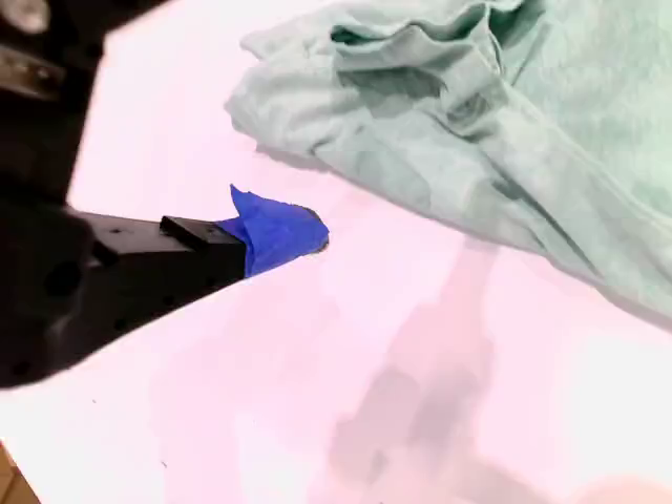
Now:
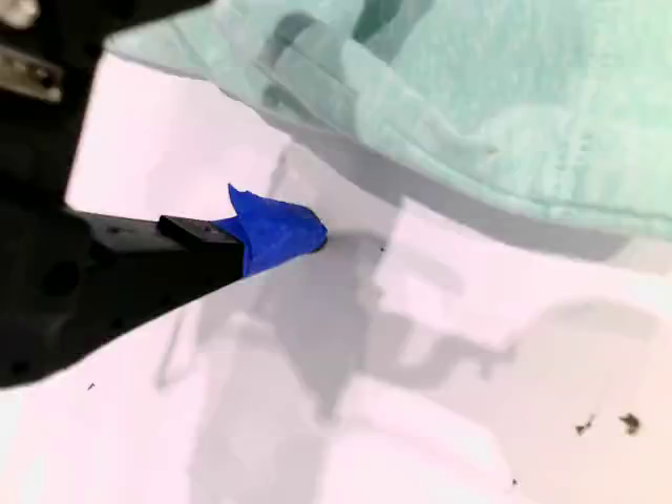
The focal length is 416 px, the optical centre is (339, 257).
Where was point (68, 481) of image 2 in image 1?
out of view
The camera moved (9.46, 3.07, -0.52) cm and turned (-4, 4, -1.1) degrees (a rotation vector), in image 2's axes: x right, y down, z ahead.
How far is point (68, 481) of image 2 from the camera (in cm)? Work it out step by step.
Match in image 1: out of view, so can't triangulate
Depth by eye ≈ 17.1 cm
